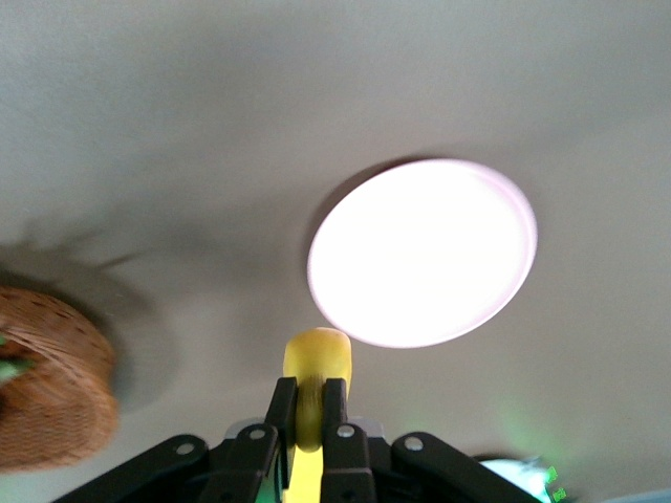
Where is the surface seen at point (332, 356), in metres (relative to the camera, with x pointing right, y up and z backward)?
(-0.002, -0.044, -0.174)

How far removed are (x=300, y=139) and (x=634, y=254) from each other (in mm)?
344

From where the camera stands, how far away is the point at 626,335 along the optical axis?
461mm

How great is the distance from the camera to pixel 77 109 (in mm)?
294

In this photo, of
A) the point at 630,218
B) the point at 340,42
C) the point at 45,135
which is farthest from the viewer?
the point at 630,218

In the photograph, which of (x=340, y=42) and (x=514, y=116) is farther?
(x=514, y=116)

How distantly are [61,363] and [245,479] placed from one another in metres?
0.321

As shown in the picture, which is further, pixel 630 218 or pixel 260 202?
pixel 630 218

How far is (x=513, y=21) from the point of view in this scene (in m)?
0.278

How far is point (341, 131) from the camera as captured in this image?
0.314 meters

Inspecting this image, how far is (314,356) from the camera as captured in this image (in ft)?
0.561

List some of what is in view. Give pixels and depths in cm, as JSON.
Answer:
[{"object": "banana", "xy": [317, 367], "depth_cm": 16.9}, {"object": "pink plate", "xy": [425, 253], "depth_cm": 37.0}]

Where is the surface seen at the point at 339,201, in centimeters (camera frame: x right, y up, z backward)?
(0.1, 4.4, -34.6)

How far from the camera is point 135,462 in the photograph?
104 mm

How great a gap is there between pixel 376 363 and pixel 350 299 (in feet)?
0.386

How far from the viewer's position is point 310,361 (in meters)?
0.170

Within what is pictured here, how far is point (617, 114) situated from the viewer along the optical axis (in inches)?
12.55

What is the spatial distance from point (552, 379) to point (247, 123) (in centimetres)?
46.2
